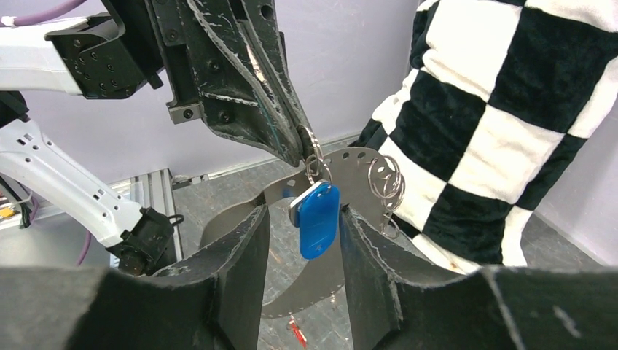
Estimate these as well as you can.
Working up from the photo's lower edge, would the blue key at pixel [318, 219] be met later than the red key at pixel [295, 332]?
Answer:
yes
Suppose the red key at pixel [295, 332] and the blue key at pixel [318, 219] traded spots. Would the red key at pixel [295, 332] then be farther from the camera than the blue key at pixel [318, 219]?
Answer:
no
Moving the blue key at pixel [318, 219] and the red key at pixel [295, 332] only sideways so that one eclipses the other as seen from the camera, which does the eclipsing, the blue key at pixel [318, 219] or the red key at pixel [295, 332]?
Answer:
the blue key
